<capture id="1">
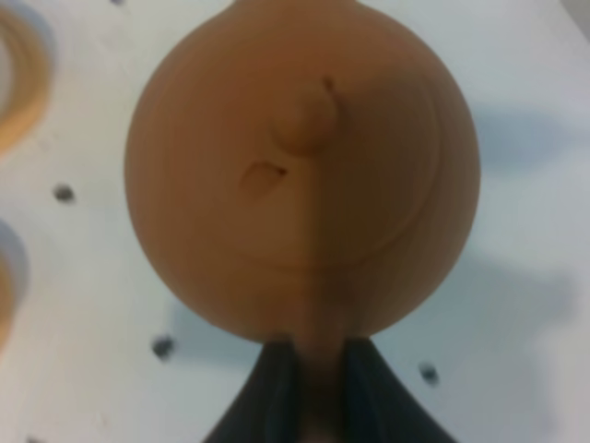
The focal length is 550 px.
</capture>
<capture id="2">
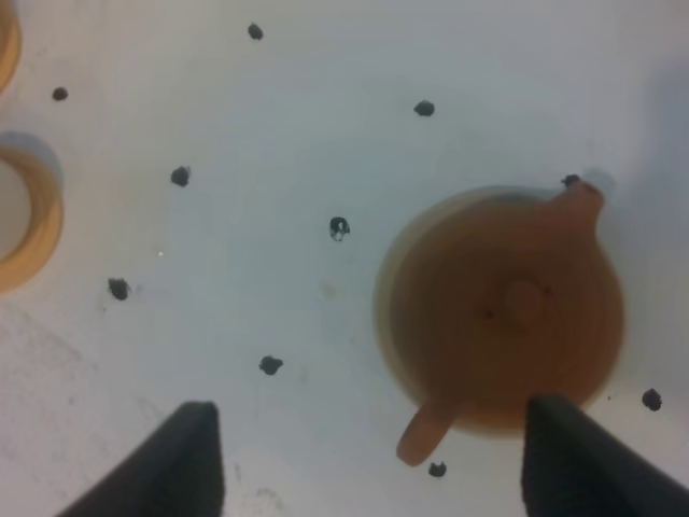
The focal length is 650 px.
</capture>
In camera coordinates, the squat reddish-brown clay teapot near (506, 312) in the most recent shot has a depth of 22.5 centimeters.
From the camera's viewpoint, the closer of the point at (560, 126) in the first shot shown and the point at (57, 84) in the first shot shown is the point at (57, 84) in the first shot shown.
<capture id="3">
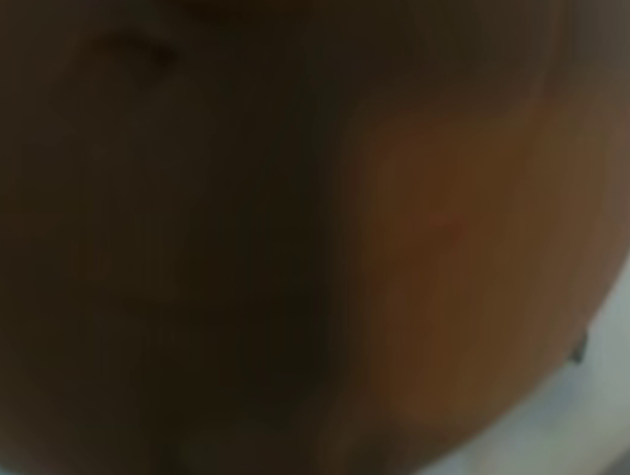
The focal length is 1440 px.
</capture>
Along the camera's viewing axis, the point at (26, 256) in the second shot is 31.6 centimeters out.
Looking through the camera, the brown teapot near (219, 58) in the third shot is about 14.1 centimeters away.
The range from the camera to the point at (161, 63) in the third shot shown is 14.0 centimeters.
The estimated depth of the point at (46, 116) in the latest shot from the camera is 13.9 centimeters.
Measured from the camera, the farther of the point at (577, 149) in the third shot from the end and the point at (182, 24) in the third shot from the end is the point at (577, 149) in the third shot from the end.
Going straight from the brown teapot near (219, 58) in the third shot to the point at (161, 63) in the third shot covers 0.6 centimeters.
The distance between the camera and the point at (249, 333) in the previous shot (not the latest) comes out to 30.4 centimeters.
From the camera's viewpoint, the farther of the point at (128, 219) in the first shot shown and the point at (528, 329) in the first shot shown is the point at (528, 329) in the first shot shown.
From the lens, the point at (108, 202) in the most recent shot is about 13.9 centimeters away.
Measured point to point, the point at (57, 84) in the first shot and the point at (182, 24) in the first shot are 6.2 centimeters apart.
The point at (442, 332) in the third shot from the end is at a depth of 26.8 centimeters.
